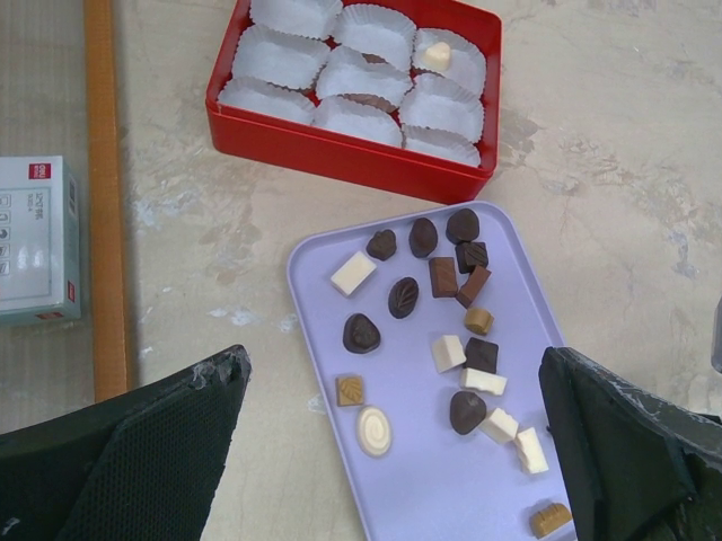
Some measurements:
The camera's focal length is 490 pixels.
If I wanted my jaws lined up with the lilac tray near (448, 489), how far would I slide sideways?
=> Right by 2.2 cm.
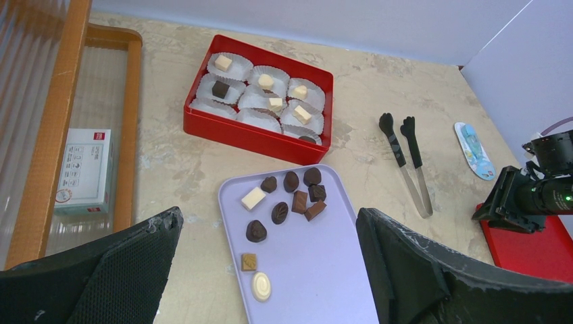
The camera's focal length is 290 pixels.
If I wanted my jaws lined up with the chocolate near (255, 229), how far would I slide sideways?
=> Left by 4.3 cm.
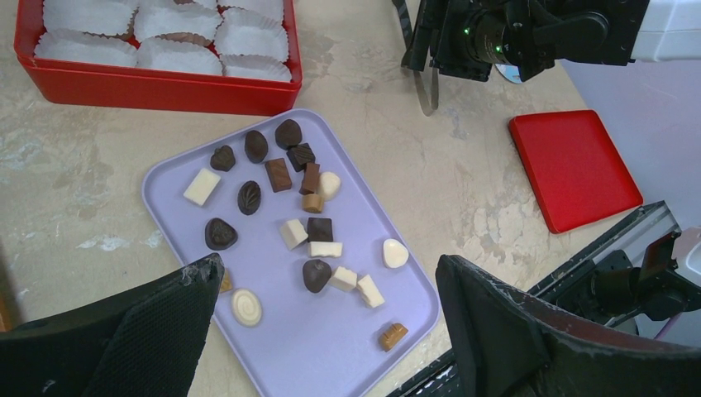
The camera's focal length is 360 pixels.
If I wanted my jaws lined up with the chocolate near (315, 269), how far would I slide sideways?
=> Left by 3.4 cm.
